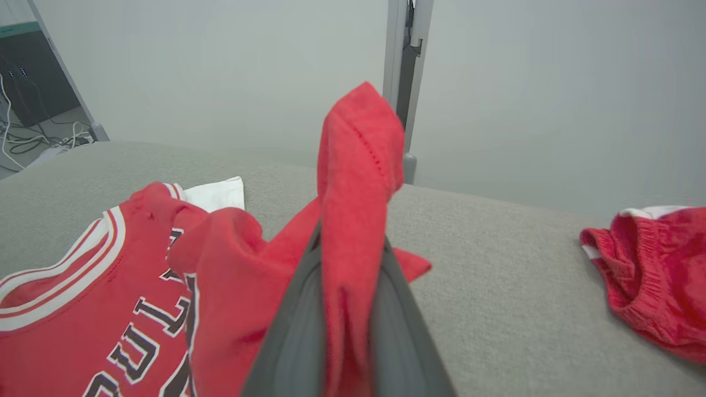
<question>From where this photo was taken, how far away is the surface at (178, 179)? Answer in mm. Reply in plain English.</question>
<answer>The depth of the surface at (178, 179) is 375 mm.</answer>
<question>Estimate the camera's range to the surface at (531, 126). Answer in mm. Reply in plain English.</question>
<answer>The surface at (531, 126) sits 570 mm from the camera.</answer>
<question>Where along the depth axis is the surface at (604, 257), counting from the camera? Answer in mm. Reply in plain English.</question>
<answer>The surface at (604, 257) lies at roughly 238 mm from the camera.</answer>
<question>Is the surface at (539, 161) nearer the camera than the surface at (114, 79) is? True or false?</question>
<answer>True.</answer>
<question>Range to the surface at (242, 143)? Answer in mm. Reply in plain English.</question>
<answer>From the lens, the surface at (242, 143) is about 811 mm away.</answer>
<question>How much distance lies between the surface at (600, 198) and the surface at (531, 126), point to point? Answer in mm. Reply in plain English.</question>
<answer>The direct distance between the surface at (600, 198) and the surface at (531, 126) works out to 251 mm.</answer>
<question>What is the distance between the camera and the surface at (600, 198)? Answer in mm. Reply in plain English.</question>
<answer>Measured from the camera, the surface at (600, 198) is 608 mm away.</answer>
<question>In three-dimensional space, how far apart are the surface at (178, 179) and the surface at (242, 143)? Answer in mm. Reply in plain English.</question>
<answer>As the crow flies, the surface at (178, 179) to the surface at (242, 143) is 464 mm.</answer>
